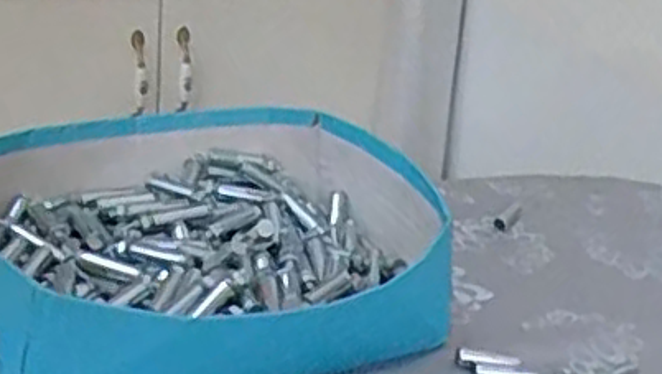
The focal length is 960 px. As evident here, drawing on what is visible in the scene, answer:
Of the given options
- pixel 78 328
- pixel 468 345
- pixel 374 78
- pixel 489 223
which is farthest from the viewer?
pixel 374 78

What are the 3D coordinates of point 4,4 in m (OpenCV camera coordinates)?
(-0.402, -0.224, 1.158)

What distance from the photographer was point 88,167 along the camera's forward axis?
674mm

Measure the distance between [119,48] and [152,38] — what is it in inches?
1.90

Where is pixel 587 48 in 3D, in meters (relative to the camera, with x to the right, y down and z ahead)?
(0.332, -0.180, 1.257)

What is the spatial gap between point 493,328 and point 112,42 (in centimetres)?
81.0

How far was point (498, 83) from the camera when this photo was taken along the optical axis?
137.6 centimetres

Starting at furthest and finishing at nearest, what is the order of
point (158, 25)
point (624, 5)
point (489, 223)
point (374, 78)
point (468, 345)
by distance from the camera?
1. point (374, 78)
2. point (158, 25)
3. point (624, 5)
4. point (489, 223)
5. point (468, 345)

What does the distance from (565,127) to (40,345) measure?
36.71 inches

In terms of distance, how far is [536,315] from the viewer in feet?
2.231

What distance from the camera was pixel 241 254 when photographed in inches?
23.57

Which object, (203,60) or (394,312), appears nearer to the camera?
(394,312)

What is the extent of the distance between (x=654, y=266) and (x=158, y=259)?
0.397 m

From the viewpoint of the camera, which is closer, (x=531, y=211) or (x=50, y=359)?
(x=50, y=359)

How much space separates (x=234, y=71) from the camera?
1.363 m

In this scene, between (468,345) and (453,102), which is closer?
(468,345)

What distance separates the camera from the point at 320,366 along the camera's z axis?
0.565m

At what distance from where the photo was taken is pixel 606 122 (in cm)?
121.2

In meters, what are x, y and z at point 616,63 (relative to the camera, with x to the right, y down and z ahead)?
(0.354, -0.154, 1.203)

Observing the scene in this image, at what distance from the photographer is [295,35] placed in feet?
4.547

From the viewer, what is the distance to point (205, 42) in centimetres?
133.1

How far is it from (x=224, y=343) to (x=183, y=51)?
881 mm

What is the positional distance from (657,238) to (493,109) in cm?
59.5
